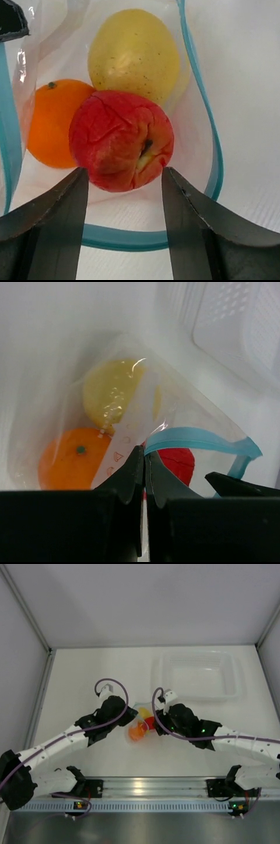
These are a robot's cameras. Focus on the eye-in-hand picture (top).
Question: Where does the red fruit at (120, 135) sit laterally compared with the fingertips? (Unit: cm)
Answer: left: 0.2 centimeters

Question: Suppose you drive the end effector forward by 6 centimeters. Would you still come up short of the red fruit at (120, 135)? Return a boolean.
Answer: false

